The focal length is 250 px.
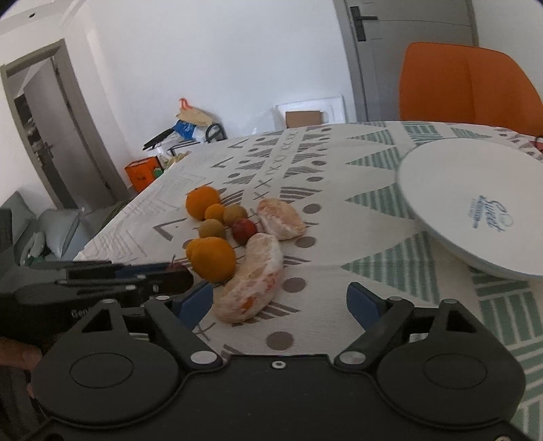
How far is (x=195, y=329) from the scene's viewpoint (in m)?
0.180

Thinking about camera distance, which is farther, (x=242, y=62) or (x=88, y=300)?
(x=242, y=62)

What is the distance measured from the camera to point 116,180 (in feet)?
7.642

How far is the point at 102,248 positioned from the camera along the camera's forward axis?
313mm

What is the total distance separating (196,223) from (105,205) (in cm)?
296.5

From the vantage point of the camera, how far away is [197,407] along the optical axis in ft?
0.129

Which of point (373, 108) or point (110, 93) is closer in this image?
point (373, 108)

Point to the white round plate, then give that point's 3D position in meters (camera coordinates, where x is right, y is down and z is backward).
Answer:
(441, 190), at (0.161, -0.034, -0.213)

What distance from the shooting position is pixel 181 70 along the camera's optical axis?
1.605m

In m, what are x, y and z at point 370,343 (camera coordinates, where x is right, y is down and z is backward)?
(0.025, 0.033, -0.062)

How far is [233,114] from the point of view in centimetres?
176.7

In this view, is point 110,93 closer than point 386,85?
No

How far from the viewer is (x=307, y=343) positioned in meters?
0.151

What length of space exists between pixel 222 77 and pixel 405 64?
147.3cm

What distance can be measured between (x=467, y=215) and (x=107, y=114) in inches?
113.68

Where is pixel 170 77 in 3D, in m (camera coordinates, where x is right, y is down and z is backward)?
(-0.875, -1.192, -1.657)

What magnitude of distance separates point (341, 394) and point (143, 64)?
2412 millimetres

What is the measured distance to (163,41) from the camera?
1450mm
